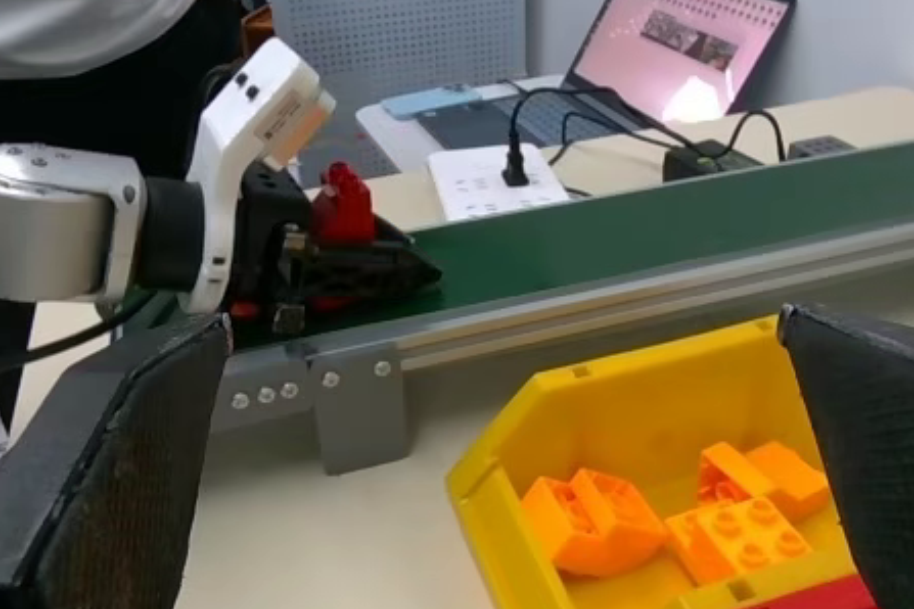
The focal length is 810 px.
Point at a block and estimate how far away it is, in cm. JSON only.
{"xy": [718, 540], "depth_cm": 29.0}
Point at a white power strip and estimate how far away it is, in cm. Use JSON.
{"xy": [473, 191], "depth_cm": 61.2}
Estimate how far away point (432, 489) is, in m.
0.367
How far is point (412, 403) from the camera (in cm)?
41.2
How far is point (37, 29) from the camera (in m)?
0.814
